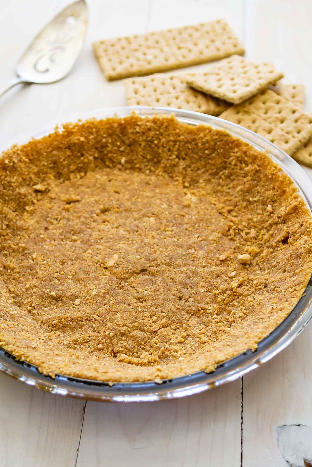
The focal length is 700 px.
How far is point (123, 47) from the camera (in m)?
0.611
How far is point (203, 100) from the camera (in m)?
0.551
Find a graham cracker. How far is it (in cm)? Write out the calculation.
Location: (166, 49)
Edges: (98, 60), (237, 39)
Span in the image = √((237 - 98)² + (60 - 39)²) = 141 px
Actual span ≈ 12.2 cm
Distance from the camera = focal length × actual span / span in the image = 700 × 12.2 / 141 = 60.6 cm
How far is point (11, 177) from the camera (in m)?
0.495
